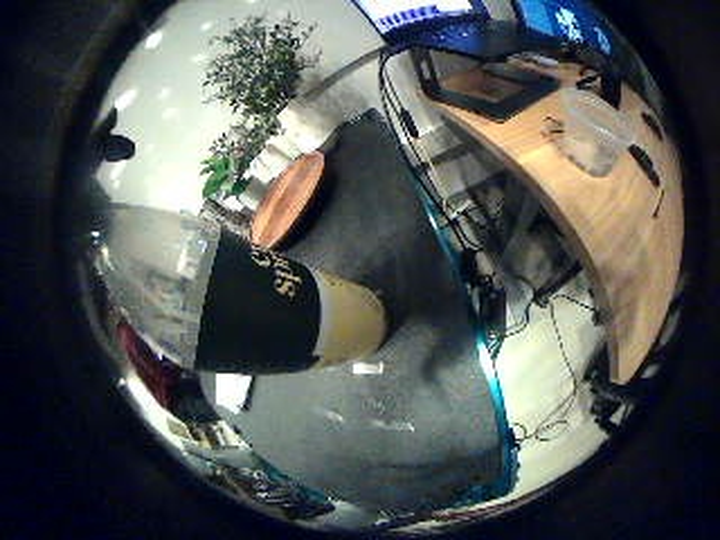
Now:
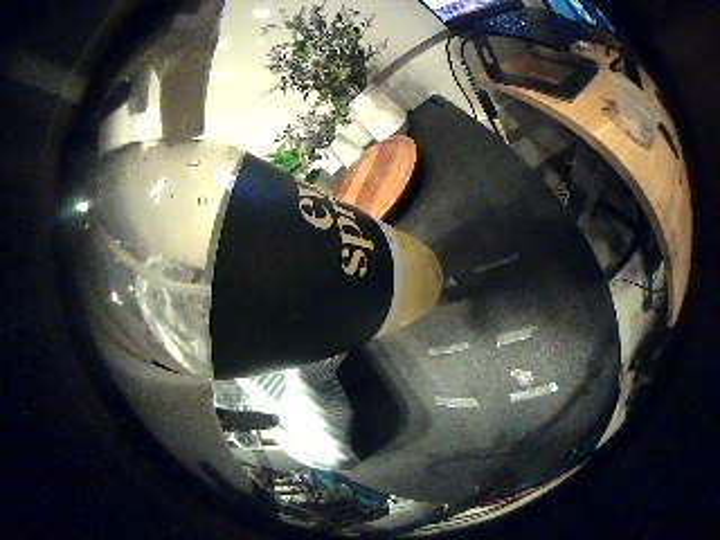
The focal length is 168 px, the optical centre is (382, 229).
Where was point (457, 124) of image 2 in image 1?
[380, 143]
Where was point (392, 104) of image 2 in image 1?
[318, 119]
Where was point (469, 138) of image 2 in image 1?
[379, 160]
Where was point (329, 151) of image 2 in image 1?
[259, 161]
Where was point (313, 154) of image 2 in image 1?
[245, 163]
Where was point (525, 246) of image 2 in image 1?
[390, 281]
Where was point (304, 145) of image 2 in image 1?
[237, 154]
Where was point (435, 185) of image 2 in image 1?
[336, 207]
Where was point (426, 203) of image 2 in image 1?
[324, 225]
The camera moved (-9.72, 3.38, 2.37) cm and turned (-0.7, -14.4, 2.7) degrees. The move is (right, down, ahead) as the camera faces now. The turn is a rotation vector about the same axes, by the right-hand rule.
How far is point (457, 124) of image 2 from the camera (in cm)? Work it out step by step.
Same point in image 1: (380, 143)
Lens distortion: too large to triangulate
Depth by eye ~ 29.8 cm
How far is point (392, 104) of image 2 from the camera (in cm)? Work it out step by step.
Same point in image 1: (318, 119)
Lens distortion: too large to triangulate
Depth by eye ~ 34.6 cm
